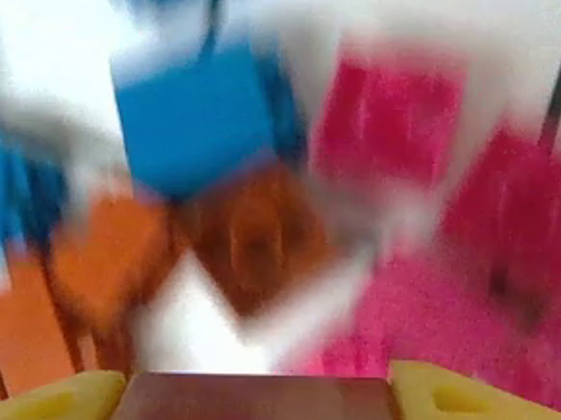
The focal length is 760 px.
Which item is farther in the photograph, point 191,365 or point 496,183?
point 191,365

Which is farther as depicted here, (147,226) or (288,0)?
(288,0)

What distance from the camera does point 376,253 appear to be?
20.5 cm

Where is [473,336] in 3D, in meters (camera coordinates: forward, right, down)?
(0.171, 0.041, 0.027)

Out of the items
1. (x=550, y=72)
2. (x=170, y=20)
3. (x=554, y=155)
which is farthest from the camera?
(x=170, y=20)

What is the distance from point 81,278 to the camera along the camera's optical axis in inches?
7.54

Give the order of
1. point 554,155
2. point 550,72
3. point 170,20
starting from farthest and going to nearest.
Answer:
point 170,20, point 550,72, point 554,155

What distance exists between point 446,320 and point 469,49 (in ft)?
0.260

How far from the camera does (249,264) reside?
0.634ft

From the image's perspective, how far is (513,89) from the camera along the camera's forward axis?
0.205 m

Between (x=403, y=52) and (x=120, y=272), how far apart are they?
3.86 inches

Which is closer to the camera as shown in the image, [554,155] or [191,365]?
[554,155]

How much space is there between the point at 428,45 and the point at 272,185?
6.2 centimetres

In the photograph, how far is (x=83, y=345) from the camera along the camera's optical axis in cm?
19.5

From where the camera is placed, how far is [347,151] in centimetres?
19.2

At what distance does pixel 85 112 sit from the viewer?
23.2 cm

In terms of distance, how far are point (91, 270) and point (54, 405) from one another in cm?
11.3

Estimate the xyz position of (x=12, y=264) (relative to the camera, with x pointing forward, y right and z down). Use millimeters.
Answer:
(198, -70, 14)

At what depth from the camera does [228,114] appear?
0.188 meters

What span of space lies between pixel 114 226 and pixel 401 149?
7.4 cm

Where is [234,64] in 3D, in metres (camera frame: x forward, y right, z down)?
(0.190, -0.012, -0.037)

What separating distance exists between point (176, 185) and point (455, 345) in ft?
0.250

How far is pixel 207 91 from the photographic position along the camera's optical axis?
190 mm
